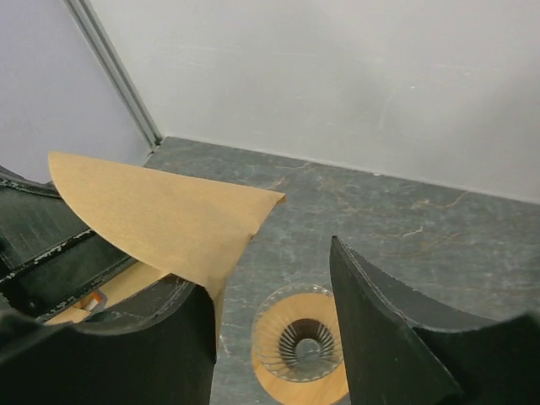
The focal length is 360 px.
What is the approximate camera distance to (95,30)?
71.7 centimetres

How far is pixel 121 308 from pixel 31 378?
4.4 cm

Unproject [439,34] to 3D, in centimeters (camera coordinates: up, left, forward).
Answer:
(22.6, -22.7, 47.6)

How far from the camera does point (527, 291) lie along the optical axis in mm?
513

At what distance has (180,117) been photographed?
2.770 feet

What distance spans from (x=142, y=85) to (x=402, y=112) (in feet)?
1.839

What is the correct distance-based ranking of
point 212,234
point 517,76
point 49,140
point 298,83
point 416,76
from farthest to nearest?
point 49,140 > point 298,83 > point 416,76 > point 517,76 > point 212,234

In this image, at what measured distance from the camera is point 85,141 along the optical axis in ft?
2.559

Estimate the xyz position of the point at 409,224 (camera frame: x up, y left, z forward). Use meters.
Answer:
(-0.039, -0.243, 0.621)

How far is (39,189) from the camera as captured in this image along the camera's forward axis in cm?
16.0

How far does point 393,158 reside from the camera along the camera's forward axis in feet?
2.197

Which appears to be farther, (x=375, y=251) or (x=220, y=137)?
(x=220, y=137)

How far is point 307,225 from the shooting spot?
660 mm

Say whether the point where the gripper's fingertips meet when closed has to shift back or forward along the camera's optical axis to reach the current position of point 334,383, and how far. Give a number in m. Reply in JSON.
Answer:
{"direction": "forward", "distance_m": 0.207}

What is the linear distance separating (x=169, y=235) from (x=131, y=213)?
0.015 m

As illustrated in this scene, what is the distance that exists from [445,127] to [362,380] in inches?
22.69

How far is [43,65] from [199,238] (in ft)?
2.353

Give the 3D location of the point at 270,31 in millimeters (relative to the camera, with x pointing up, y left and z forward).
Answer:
(273, -1, 580)

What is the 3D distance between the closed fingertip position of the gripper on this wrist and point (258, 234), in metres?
0.520

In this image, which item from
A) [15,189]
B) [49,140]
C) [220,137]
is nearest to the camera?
[15,189]

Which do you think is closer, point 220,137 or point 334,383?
point 334,383

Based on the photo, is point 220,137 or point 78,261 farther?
point 220,137

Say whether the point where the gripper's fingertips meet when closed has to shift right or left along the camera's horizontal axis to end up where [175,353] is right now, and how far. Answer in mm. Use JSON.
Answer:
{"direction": "left", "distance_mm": 23}

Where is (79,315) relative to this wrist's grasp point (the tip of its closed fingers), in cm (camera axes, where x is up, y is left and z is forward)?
(-3.1, 8.6, 1.0)

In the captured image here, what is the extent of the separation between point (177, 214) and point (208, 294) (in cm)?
3.4

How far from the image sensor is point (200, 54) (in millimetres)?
678

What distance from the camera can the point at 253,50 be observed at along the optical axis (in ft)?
2.037
